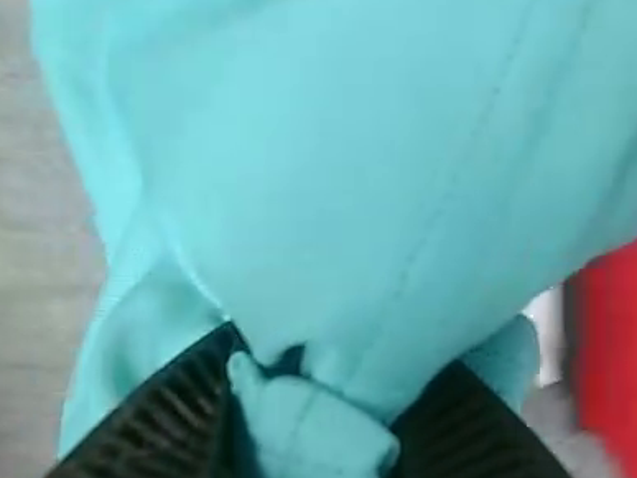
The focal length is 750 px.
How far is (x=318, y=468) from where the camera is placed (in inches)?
3.93

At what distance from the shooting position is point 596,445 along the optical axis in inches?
9.14

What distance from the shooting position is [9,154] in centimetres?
24.1

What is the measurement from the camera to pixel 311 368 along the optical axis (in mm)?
107

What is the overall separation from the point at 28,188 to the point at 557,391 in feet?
0.583

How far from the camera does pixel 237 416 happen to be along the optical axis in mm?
107

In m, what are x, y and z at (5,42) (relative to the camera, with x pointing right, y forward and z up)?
(-0.094, 0.231, 0.059)

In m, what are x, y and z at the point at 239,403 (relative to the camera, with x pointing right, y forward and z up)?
(-0.011, 0.107, -0.023)

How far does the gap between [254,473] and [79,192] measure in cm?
15.8

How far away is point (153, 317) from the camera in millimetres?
130

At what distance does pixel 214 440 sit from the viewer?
9.8 cm

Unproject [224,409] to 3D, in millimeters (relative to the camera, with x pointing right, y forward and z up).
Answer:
(-13, 105, -24)

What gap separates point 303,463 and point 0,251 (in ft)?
0.603

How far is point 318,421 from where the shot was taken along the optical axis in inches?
3.98

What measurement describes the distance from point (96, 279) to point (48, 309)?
0.069 ft

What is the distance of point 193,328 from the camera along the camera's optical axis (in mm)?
127
